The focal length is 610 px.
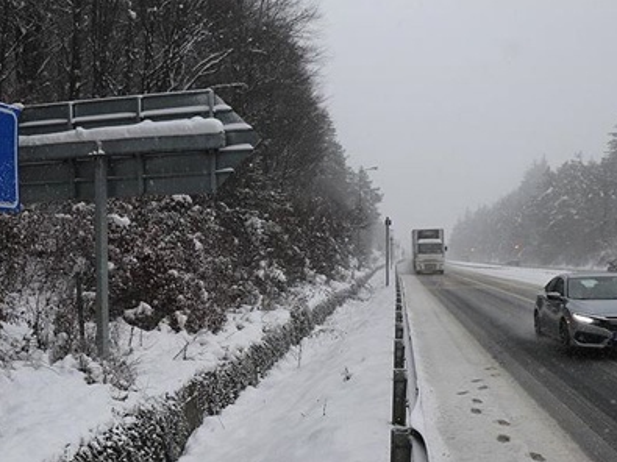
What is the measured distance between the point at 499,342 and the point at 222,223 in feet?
30.1

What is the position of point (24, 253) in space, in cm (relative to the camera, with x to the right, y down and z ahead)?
(-393, 31, 811)

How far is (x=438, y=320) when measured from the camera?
17.5 metres

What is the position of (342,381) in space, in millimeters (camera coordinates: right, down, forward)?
(494, 2237, 9154)

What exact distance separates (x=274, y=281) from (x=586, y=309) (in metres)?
9.64

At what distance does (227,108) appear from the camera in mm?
7507

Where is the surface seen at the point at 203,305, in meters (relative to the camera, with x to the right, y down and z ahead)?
(-1.83, 1.29, 10.50)

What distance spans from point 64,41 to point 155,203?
8.74 meters

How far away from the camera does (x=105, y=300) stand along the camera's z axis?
713 centimetres

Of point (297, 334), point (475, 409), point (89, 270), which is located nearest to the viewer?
point (475, 409)

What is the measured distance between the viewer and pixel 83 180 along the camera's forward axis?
749cm

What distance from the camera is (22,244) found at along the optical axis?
8.03 metres

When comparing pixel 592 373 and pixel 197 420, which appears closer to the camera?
pixel 197 420

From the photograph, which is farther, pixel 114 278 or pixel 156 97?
pixel 114 278

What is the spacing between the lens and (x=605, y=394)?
26.9 ft

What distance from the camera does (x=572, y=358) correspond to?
10.9 metres

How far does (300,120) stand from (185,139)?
22.7 meters

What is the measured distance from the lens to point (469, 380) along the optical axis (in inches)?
369

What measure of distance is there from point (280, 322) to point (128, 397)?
7408 millimetres

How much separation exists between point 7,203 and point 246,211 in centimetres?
1538

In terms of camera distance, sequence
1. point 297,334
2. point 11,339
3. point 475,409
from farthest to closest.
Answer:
1. point 297,334
2. point 475,409
3. point 11,339

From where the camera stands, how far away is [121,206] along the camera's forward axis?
10.3m

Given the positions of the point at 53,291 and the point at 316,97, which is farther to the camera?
the point at 316,97
